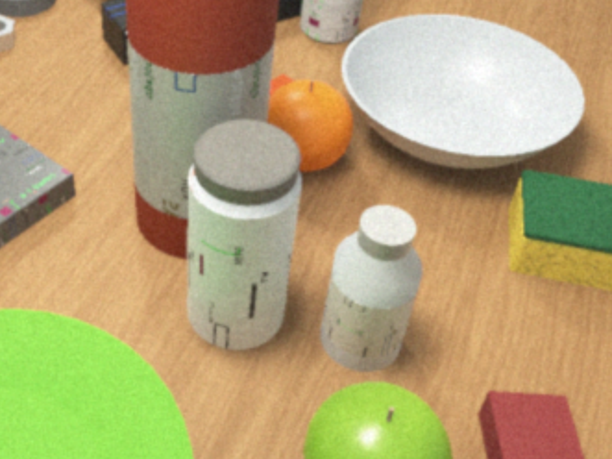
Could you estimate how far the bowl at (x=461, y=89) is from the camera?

The depth is 0.730 m.

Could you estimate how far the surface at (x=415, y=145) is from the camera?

The depth is 0.613 m.

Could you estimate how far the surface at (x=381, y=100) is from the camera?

The depth is 0.702 m.

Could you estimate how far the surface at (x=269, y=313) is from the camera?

The depth is 0.505 m.

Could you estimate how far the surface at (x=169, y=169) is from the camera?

The depth is 0.515 m.

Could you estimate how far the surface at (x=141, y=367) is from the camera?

The depth is 0.489 m.

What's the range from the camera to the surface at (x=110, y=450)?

Its depth is about 0.462 m.

